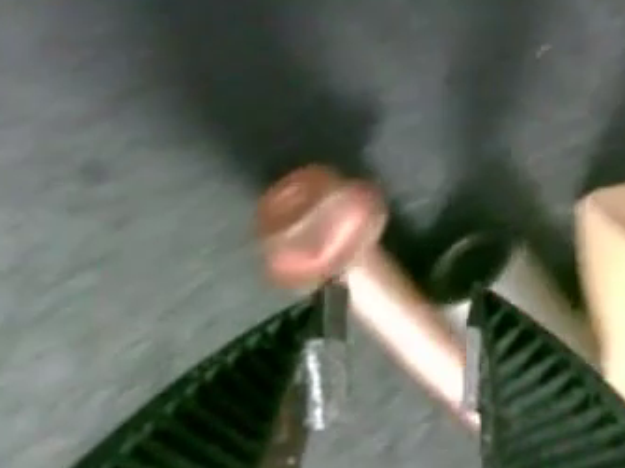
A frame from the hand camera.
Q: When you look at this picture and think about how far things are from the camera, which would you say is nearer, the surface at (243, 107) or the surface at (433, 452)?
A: The surface at (243, 107).
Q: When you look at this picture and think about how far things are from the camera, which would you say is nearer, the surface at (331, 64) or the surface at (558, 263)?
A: The surface at (331, 64).
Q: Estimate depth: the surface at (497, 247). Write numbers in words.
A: One hundred forty-four millimetres.
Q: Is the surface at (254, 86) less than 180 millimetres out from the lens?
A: Yes.
